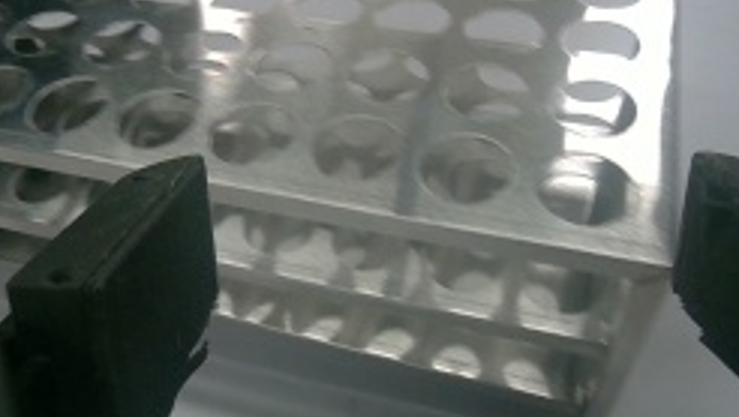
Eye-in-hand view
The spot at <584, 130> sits 13 cm from the camera.
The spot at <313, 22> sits 16 cm from the camera.
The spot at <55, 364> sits 7 cm from the camera.
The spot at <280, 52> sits 16 cm from the camera.
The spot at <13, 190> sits 18 cm from the camera.
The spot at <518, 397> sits 16 cm from the camera.
